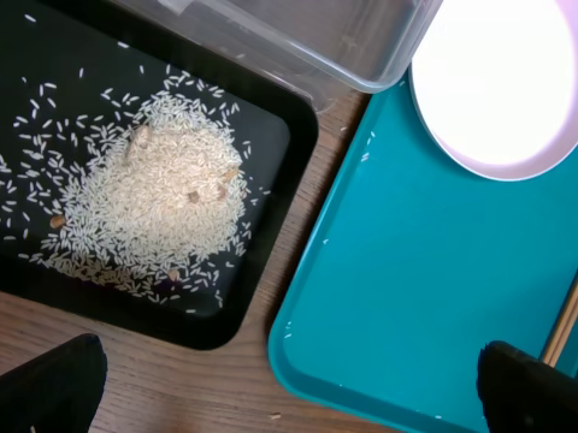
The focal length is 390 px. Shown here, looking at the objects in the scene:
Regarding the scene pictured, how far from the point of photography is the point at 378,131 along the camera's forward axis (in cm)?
32.2

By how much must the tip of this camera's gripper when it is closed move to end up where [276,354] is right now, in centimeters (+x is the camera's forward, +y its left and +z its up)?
(21.4, 1.0, -7.5)

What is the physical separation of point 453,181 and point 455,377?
18.2cm

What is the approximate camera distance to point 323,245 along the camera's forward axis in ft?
1.049

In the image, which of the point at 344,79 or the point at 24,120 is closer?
the point at 344,79

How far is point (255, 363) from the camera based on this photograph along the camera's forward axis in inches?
12.52

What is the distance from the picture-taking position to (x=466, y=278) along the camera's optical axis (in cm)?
35.3

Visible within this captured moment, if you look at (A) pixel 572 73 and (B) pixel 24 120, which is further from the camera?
(A) pixel 572 73

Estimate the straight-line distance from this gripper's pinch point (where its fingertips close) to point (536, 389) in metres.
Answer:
0.052

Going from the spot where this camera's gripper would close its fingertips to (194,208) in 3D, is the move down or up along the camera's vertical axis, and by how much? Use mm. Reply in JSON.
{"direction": "up", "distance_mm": 40}

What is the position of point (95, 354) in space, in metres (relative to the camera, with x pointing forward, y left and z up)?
(0.091, 0.045, -0.032)

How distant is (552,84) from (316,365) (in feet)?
1.081

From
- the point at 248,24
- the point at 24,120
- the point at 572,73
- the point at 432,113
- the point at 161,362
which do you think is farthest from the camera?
the point at 572,73

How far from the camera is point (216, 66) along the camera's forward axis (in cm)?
27.2

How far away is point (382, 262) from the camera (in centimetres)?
33.3

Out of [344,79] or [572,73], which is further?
[572,73]

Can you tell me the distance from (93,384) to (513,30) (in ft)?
1.325

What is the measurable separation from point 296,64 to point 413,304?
0.229 meters

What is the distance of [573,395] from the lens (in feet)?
0.216

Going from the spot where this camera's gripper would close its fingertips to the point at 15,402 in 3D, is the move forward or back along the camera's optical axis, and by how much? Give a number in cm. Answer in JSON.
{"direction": "back", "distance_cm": 3.0}

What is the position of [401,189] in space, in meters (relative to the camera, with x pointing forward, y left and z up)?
(0.331, -0.095, 0.023)

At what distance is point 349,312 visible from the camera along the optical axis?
0.330 meters

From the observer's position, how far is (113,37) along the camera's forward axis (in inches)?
10.62

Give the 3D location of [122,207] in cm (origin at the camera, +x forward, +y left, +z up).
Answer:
(28.1, 11.9, 0.6)

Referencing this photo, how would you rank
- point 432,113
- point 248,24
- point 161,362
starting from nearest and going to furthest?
point 248,24, point 161,362, point 432,113

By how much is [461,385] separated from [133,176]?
0.341 m

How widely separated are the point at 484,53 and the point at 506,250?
17.8 centimetres
